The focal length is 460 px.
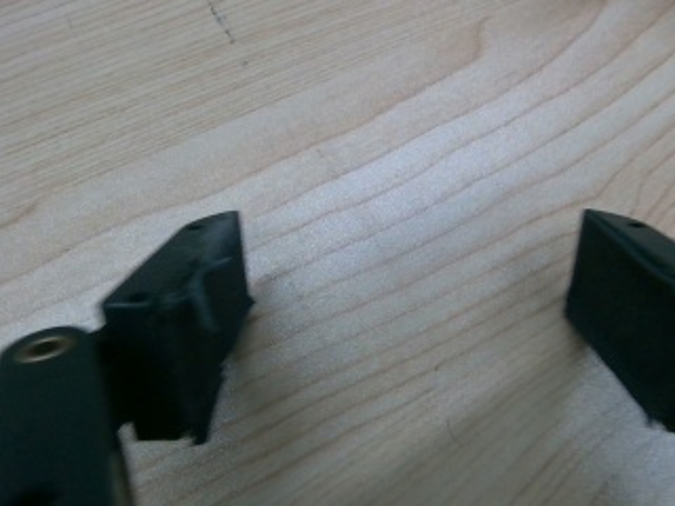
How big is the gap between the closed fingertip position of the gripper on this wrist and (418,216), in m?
0.010

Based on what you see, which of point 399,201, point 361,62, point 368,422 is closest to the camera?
point 368,422

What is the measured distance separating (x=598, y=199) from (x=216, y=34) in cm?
12.2

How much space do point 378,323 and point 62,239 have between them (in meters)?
0.080

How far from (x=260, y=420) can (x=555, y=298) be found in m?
0.071

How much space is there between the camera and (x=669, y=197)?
110 millimetres

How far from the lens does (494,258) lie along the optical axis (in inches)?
4.20

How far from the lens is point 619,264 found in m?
0.073

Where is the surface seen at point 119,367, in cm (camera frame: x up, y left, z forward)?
(-1.7, 3.1, 6.9)

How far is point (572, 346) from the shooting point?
0.097 meters

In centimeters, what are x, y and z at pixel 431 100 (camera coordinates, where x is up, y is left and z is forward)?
(4.4, -2.7, 12.8)

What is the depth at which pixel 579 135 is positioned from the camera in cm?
12.0

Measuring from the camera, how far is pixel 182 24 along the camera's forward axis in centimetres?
14.8

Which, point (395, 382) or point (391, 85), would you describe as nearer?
point (395, 382)

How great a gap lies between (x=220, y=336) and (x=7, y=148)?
0.312ft

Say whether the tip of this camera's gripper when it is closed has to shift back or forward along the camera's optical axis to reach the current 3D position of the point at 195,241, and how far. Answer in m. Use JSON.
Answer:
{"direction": "back", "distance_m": 0.024}

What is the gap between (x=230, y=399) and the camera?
99 mm

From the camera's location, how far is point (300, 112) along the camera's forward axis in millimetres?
130

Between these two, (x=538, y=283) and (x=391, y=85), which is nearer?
(x=538, y=283)

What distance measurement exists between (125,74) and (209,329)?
101 millimetres

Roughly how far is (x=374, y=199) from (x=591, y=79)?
76 mm

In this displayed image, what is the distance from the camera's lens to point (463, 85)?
0.130 metres

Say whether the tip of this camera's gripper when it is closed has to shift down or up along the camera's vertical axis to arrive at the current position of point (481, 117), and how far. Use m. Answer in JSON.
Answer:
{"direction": "up", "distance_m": 0.034}

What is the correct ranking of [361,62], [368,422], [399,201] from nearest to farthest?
1. [368,422]
2. [399,201]
3. [361,62]

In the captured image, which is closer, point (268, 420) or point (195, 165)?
point (268, 420)

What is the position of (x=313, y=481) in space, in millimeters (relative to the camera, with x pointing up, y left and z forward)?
(-45, 5, 91)

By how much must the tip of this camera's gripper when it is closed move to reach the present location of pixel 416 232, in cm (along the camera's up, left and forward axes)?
(0.0, -0.5, 0.4)
